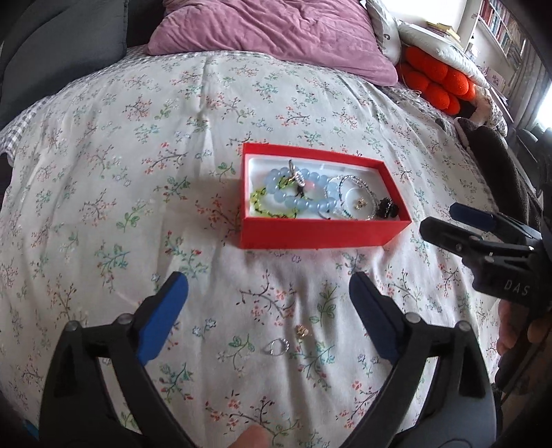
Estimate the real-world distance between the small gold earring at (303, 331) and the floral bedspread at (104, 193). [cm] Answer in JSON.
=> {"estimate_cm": 26.6}
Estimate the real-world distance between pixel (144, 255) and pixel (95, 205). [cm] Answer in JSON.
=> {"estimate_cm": 10.1}
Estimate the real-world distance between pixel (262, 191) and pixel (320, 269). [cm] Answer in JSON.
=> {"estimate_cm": 9.5}
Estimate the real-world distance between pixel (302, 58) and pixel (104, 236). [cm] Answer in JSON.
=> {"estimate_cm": 61.8}
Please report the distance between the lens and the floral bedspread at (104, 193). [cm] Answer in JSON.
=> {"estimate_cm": 20.0}
